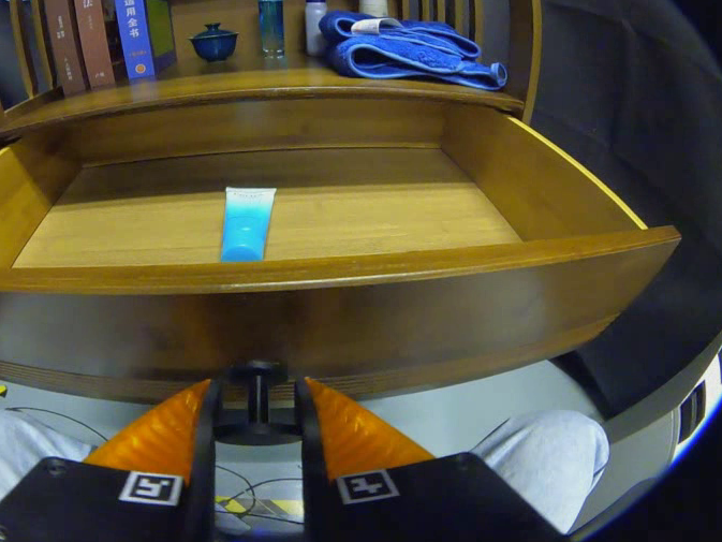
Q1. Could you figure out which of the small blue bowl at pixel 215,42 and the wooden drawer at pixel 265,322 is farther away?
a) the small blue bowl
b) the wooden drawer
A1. a) the small blue bowl

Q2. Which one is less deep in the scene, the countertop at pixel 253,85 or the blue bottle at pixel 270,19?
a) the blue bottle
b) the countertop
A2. b) the countertop

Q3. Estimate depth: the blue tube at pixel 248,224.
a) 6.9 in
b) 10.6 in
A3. b) 10.6 in

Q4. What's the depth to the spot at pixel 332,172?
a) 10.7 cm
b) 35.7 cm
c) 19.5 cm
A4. b) 35.7 cm

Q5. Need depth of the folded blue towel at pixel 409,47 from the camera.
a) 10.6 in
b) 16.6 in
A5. a) 10.6 in

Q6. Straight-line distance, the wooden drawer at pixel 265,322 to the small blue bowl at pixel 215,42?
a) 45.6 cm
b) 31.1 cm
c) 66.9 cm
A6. a) 45.6 cm

